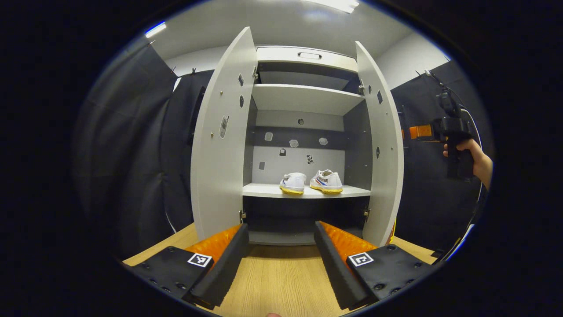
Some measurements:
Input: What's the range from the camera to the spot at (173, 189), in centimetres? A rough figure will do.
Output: About 81 cm.
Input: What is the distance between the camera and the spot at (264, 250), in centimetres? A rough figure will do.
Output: About 47 cm.
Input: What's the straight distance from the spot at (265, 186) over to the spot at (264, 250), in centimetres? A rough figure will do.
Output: About 33 cm.
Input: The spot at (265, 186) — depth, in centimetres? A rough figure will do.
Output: About 60 cm.
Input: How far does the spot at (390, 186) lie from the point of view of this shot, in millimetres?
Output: About 359 mm.
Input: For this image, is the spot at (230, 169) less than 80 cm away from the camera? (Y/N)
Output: Y.
